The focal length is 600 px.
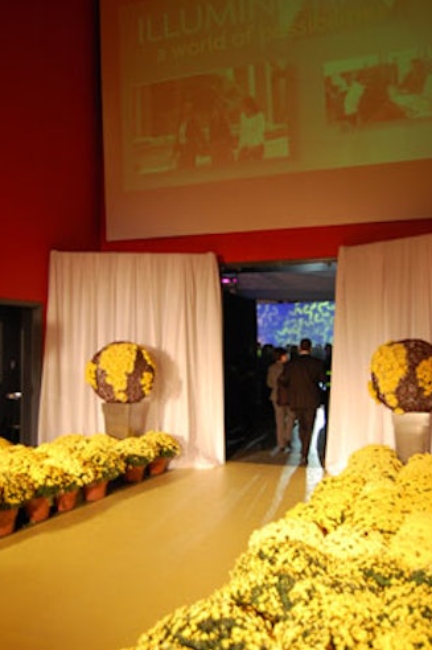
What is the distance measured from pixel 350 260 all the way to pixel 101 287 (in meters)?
3.09

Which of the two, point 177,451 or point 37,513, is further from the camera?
point 177,451

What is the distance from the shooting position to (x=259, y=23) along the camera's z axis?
24.4 feet

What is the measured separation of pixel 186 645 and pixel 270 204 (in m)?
5.97

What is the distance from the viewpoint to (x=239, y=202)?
755cm

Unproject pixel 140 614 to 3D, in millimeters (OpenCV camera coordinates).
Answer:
(-396, 1529, 3191)

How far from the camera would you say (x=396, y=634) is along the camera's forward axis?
6.40 feet

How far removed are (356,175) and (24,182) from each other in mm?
3894

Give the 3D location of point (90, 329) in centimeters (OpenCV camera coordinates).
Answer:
(-158, 6, 764)

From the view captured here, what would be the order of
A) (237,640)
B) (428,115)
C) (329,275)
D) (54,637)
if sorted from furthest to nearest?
(329,275), (428,115), (54,637), (237,640)

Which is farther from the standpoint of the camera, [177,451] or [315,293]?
[315,293]

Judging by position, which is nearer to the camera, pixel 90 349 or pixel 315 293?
pixel 90 349

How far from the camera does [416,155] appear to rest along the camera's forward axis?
22.0 ft

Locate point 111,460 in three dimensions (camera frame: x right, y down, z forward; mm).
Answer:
(-960, 1246, 5579)

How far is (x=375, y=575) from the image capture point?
2.58m

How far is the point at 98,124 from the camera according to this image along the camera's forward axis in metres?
8.63

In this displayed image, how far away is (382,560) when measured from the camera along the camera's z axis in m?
2.68

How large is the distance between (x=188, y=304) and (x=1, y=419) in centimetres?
258

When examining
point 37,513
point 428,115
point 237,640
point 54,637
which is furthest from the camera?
point 428,115

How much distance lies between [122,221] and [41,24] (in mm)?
2564

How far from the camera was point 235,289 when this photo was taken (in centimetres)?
1144

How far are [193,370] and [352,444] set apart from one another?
6.91 feet

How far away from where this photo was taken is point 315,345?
14.1 metres
